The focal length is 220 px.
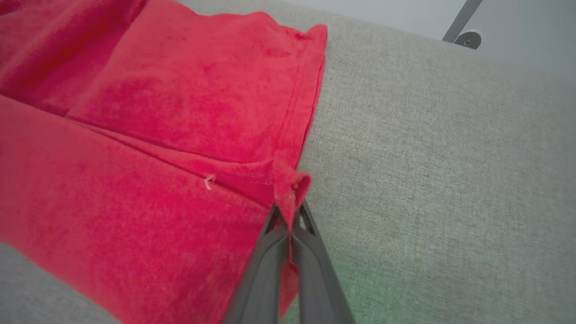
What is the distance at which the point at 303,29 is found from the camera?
0.219 meters

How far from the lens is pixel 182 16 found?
0.188 m

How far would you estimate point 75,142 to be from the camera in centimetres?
13.4

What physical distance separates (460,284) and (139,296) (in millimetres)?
172

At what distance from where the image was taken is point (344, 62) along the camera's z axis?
19.8 cm

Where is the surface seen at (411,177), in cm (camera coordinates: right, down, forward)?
(8.4, 1.1, 14.9)

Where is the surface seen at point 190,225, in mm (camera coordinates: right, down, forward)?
(-52, 35, 121)

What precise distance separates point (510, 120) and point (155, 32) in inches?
11.84

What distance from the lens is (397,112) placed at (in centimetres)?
17.3

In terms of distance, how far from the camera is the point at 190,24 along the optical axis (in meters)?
0.185

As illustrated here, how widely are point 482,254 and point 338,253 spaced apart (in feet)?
0.289

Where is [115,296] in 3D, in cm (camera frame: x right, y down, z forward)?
(-8.4, 6.7, 10.6)

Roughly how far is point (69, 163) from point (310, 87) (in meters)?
0.166

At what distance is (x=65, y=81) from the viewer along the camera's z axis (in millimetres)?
161

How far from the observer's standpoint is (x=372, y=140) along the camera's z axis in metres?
0.160

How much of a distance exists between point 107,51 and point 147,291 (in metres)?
0.183

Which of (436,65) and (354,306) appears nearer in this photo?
(354,306)

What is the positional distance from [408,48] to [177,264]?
10.42 inches

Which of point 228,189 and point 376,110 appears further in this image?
point 376,110

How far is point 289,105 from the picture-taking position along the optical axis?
0.522 feet
